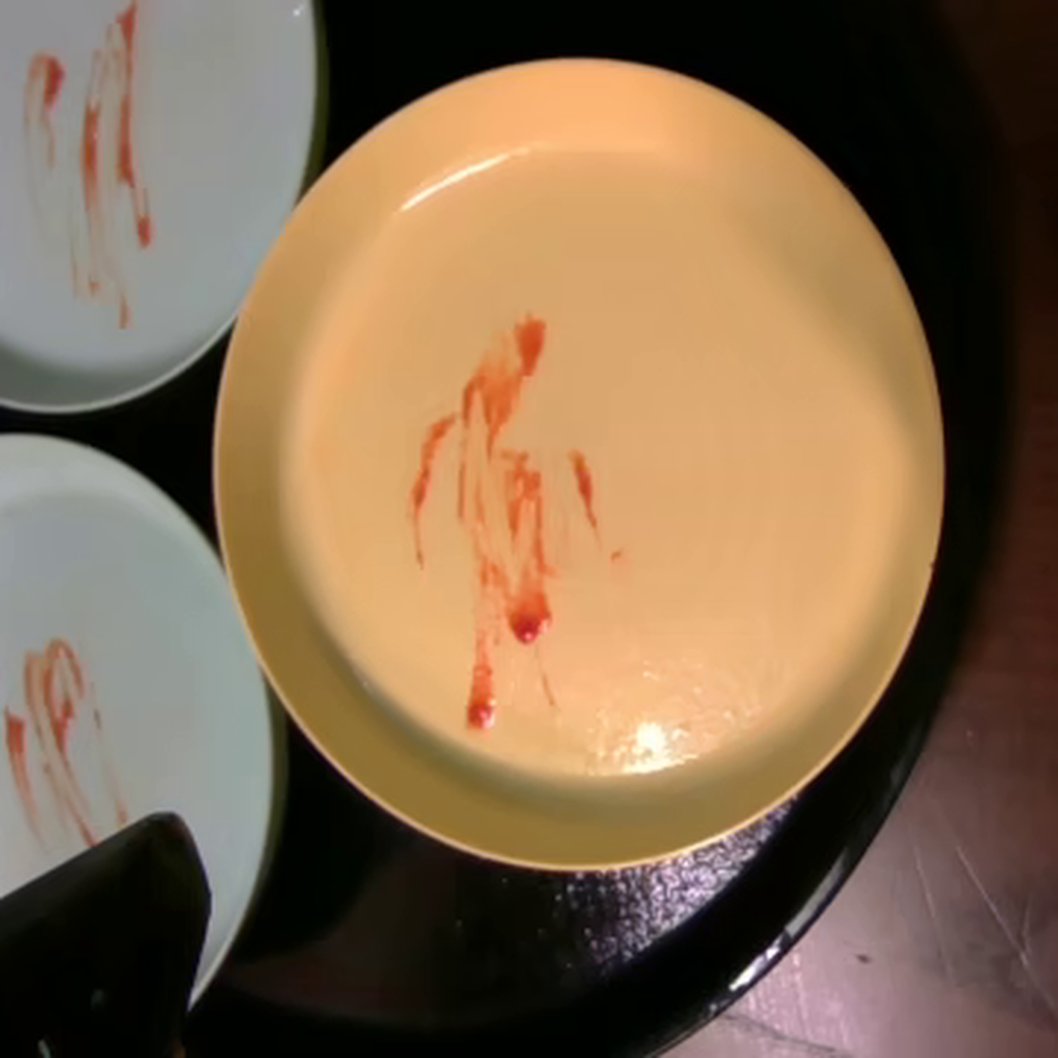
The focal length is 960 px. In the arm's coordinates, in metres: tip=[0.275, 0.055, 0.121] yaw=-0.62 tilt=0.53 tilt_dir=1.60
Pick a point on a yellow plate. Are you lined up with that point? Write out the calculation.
Yellow plate: pixel (580, 421)
Spot straight below the gripper: (832, 680)
Error right in the picture ≈ -0.061 m
Error up in the picture ≈ 0.057 m
Picture right, in the arm's axes = (cos(yaw), sin(yaw)) = (cos(-0.62), sin(-0.62)) = (0.814, -0.581)
Picture up, in the arm's axes = (-sin(yaw), cos(yaw)) = (0.581, 0.814)
Move = error right × picture right + error up × picture up = -0.061 × (0.814, -0.581) + 0.057 × (0.581, 0.814) = (-0.017, 0.082) m
New position = tip + move = (0.275, 0.055) + (-0.017, 0.082) = (0.258, 0.137) m
Length of the move = √((-0.017)² + 0.082²) = 0.084 m
Lined up (within 0.02 m)? 0.084 ≥ 0.02, so no
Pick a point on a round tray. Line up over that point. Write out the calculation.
Round tray: pixel (424, 950)
Spot straight below the gripper: (832, 680)
Error right in the picture ≈ -0.108 m
Error up in the picture ≈ -0.079 m
Picture right, in the arm's axes = (cos(yaw), sin(yaw)) = (cos(-0.62), sin(-0.62)) = (0.814, -0.581)
Picture up, in the arm's axes = (-sin(yaw), cos(yaw)) = (0.581, 0.814)
Move = error right × picture right + error up × picture up = -0.108 × (0.814, -0.581) + (-0.079) × (0.581, 0.814) = (-0.134, -0.002) m
New position = tip + move = (0.275, 0.055) + (-0.134, -0.002) = (0.141, 0.053) m
Length of the move = √((-0.134)² + (-0.002)²) = 0.134 m
Lined up already (within 0.02 m)? 0.134 ≥ 0.02, so no
